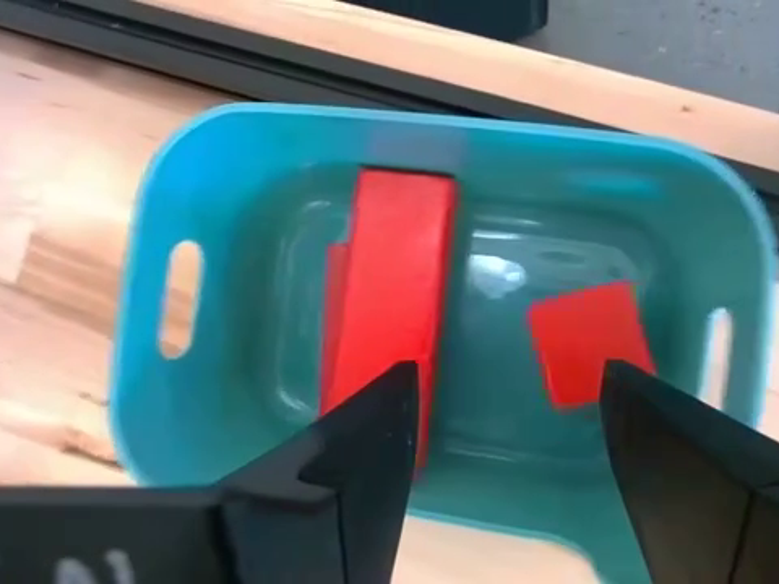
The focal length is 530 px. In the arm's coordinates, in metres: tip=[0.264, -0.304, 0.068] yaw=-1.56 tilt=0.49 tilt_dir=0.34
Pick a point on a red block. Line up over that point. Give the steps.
Red block: pixel (586, 323)
Spot straight below the gripper: (524, 373)
Gap right in the picture ≈ 0.019 m
Gap up in the picture ≈ 0.015 m
Picture right, in the arm's axes = (cos(yaw), sin(yaw)) = (cos(-1.56), sin(-1.56)) = (0.011, -1.000)
Picture up, in the arm's axes = (-sin(yaw), cos(yaw)) = (1.000, 0.011)
Move = gap right × picture right + gap up × picture up = 0.019 × (0.011, -1.000) + 0.015 × (1.000, 0.011) = (0.015, -0.019) m
New position = tip + move = (0.264, -0.304) + (0.015, -0.019) = (0.279, -0.323) m
Distance to move = √(0.015² + (-0.019)²) = 0.024 m
Lined up before the move (within 0.02 m)? 0.024 ≥ 0.02, so no
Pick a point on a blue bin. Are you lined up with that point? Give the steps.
Blue bin: pixel (596, 208)
Spot straight below the gripper: (524, 373)
Gap right in the picture ≈ 0.024 m
Gap up in the picture ≈ 0.052 m
Picture right, in the arm's axes = (cos(yaw), sin(yaw)) = (cos(-1.56), sin(-1.56)) = (0.011, -1.000)
Picture up, in the arm's axes = (-sin(yaw), cos(yaw)) = (1.000, 0.011)
Move = gap right × picture right + gap up × picture up = 0.024 × (0.011, -1.000) + 0.052 × (1.000, 0.011) = (0.052, -0.023) m
New position = tip + move = (0.264, -0.304) + (0.052, -0.023) = (0.316, -0.327) m
Distance to move = √(0.052² + (-0.023)²) = 0.057 m
Lined up (within 0.02 m)? 0.057 ≥ 0.02, so no
